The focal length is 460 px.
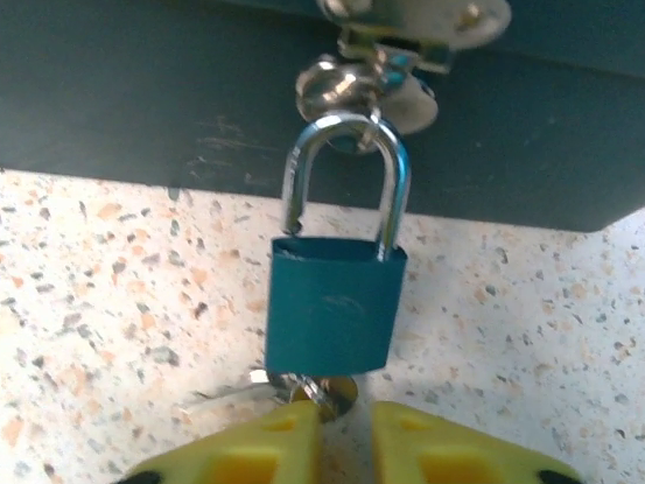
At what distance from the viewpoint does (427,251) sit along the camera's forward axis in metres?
0.116

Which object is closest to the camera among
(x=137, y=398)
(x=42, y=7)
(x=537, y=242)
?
(x=42, y=7)

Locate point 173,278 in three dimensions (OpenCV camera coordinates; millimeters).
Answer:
(-33, 8, 103)

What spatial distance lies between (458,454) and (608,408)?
0.211 ft

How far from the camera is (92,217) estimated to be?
0.105 meters

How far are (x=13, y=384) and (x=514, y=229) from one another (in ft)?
0.400

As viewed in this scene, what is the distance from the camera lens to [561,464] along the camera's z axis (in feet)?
0.208

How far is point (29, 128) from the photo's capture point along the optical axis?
0.292 feet

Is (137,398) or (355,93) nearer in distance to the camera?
(355,93)

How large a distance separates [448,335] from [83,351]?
8.1 cm

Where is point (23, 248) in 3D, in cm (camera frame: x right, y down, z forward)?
(-6.4, 0.2, 10.0)

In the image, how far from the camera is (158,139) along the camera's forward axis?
90 millimetres

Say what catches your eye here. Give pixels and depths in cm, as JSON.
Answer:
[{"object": "padlock", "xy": [336, 307], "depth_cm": 8.0}, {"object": "key", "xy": [315, 387], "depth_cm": 9.5}, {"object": "hasp", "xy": [394, 16], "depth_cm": 5.6}]

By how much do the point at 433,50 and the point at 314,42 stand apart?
0.055ft

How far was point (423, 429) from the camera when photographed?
75 millimetres

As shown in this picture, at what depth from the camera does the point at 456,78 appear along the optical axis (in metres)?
0.070

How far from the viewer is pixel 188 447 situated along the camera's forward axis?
7.2 cm

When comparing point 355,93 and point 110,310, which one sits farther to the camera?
point 110,310
